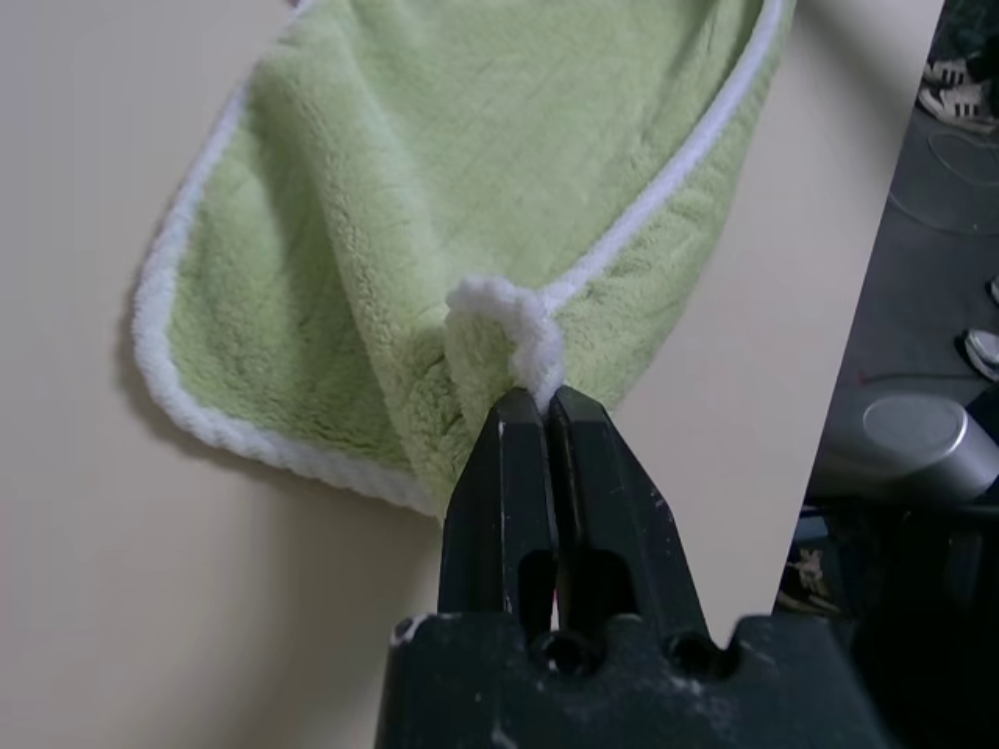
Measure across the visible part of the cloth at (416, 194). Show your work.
Actual span ≈ 17.3 cm
Edge pixels: (217, 128), (691, 286)
Apparent span = √((691 − 217)² + (286 − 128)²) = 500 px
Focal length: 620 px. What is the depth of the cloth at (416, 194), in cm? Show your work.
Distance = focal length × actual span / apparent span = 620 × 17.3 / 500 = 21.5 cm
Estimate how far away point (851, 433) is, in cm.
42.9
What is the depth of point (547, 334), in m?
0.122
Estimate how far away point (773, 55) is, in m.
0.270
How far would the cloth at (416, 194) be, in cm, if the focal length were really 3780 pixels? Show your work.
Distance = focal length × actual span / apparent span = 3780 × 17.3 / 500 = 130.8 cm
